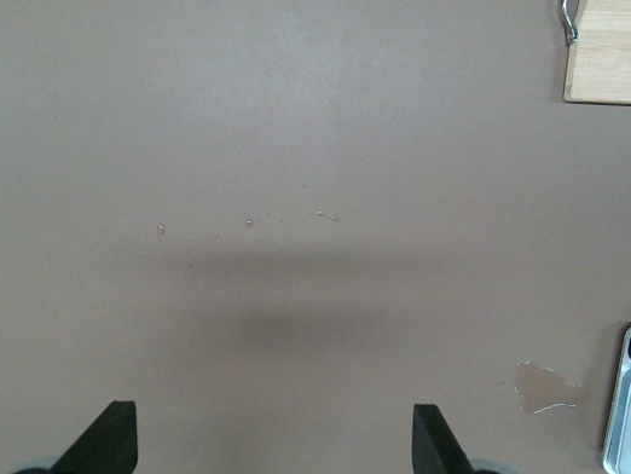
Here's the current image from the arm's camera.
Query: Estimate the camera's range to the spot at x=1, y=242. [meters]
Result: 0.540
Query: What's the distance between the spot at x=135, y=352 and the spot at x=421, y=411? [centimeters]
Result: 50.0
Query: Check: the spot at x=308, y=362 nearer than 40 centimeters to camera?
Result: No
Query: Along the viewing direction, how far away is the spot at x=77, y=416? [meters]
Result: 0.582
